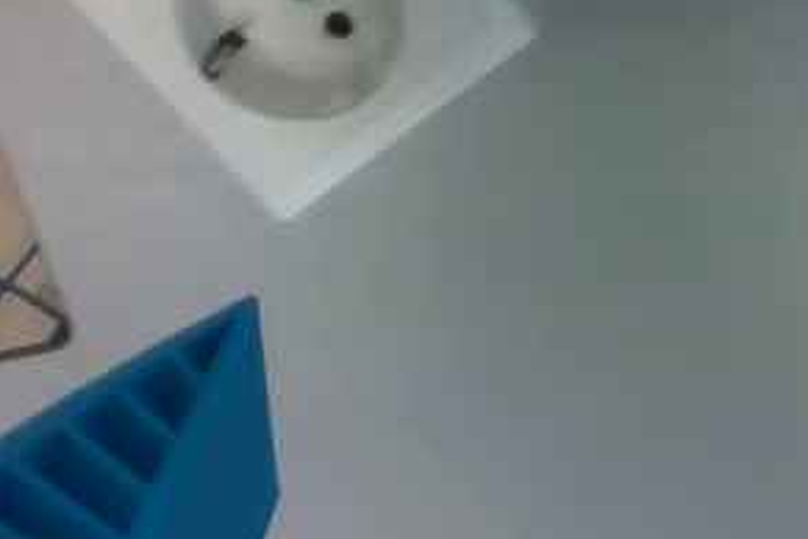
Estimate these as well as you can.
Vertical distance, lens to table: 33 cm
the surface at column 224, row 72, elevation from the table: 5 cm
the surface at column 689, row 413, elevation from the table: 0 cm
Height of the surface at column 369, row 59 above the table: 4 cm
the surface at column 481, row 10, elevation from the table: 5 cm
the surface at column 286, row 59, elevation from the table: 4 cm
